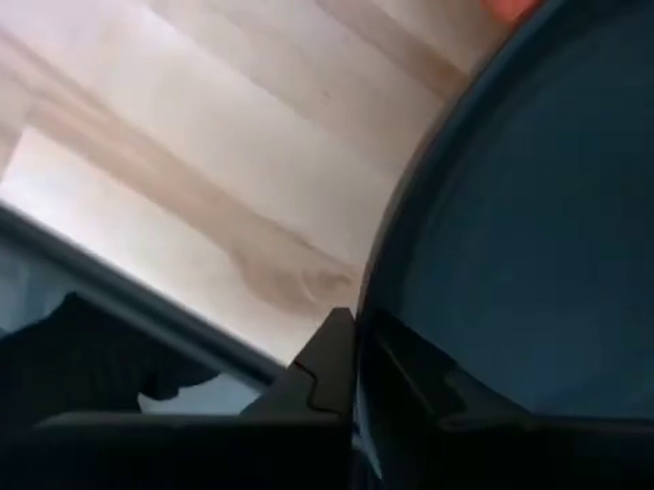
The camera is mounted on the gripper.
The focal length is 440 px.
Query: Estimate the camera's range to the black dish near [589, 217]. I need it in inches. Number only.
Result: 4.7
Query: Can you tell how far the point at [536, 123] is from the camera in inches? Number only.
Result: 4.3
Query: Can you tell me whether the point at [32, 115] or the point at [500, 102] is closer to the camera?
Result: point at [500, 102]
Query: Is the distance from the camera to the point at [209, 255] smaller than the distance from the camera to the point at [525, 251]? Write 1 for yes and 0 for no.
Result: 0
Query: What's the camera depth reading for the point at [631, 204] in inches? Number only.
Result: 4.8
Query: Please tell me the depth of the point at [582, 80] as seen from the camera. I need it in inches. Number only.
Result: 4.2
